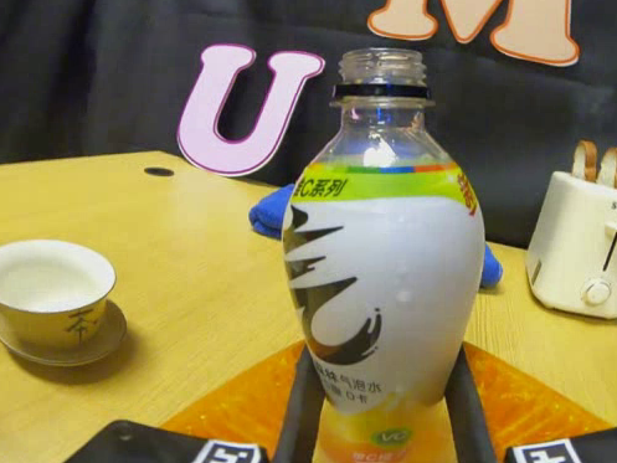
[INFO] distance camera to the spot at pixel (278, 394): 5 inches
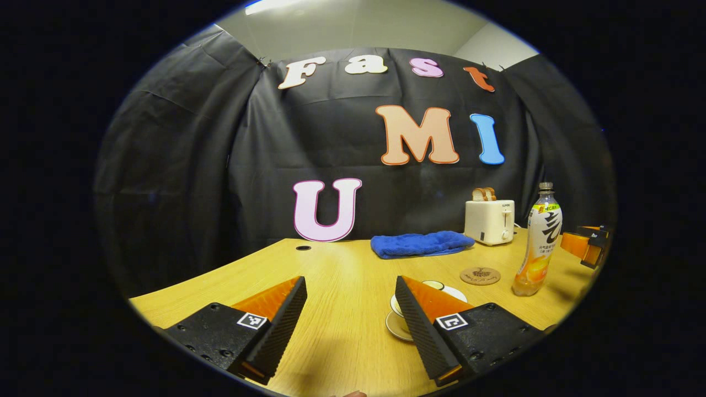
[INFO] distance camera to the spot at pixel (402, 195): 30 inches
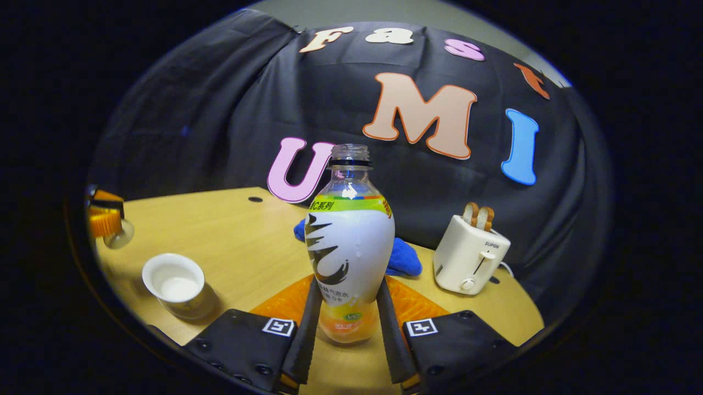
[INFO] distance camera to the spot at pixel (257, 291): 8 inches
